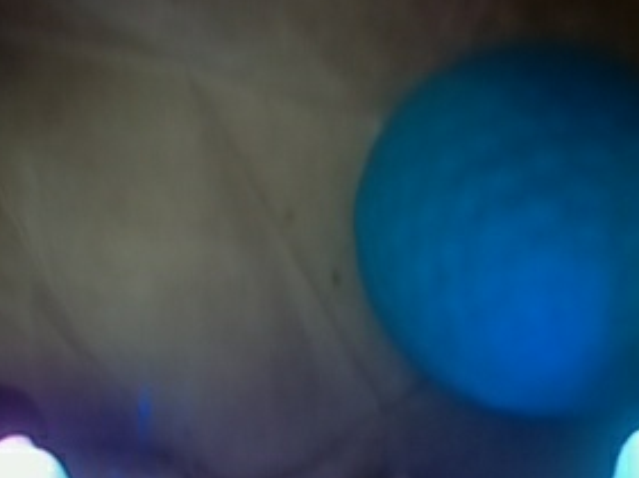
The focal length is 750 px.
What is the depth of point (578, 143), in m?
0.080
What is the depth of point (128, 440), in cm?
9.5
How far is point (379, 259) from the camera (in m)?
0.088
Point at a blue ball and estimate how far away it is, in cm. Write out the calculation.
Pixel: (544, 202)
Edge pixels: (454, 67), (620, 369)
Size in the image = √((620 − 454)² + (369 − 67)²) = 345 px
Real size ≈ 3.8 cm
Depth = focal length × real size / size in the image = 750 × 3.8 / 345 = 8.3 cm
